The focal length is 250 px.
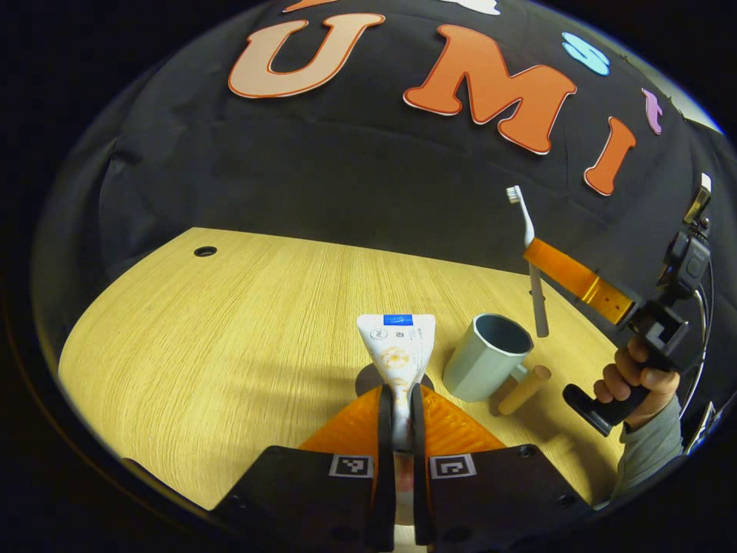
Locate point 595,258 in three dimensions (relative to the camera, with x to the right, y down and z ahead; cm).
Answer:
(78.0, -8.2, 58.1)

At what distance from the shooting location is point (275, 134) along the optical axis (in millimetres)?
441

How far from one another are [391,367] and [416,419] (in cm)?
3.3

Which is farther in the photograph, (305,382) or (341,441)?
(305,382)

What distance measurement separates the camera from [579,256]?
0.587 meters

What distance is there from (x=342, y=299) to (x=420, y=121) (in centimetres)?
43.7

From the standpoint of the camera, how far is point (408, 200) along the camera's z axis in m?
0.544

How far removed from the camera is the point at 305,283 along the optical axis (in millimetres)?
434

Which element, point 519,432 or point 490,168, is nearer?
point 519,432

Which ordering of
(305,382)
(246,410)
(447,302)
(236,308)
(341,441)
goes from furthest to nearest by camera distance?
(447,302) → (236,308) → (305,382) → (246,410) → (341,441)

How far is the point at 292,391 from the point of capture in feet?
0.751

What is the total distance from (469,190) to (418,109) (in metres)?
0.248

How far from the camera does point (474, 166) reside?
473mm

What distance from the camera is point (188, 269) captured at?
0.395 metres

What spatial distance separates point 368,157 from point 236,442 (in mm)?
576

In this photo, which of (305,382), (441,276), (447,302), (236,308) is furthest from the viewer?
(441,276)

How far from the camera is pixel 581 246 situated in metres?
0.566

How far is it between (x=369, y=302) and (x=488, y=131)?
49.4cm

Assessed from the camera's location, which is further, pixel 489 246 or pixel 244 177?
pixel 489 246

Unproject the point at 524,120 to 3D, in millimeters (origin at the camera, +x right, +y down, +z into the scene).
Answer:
(344, -426, 374)

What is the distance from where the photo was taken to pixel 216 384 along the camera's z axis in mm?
208

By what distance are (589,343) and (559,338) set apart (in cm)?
11.4

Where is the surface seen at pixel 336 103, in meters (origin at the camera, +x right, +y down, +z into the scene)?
(-0.082, -0.410, 0.391)
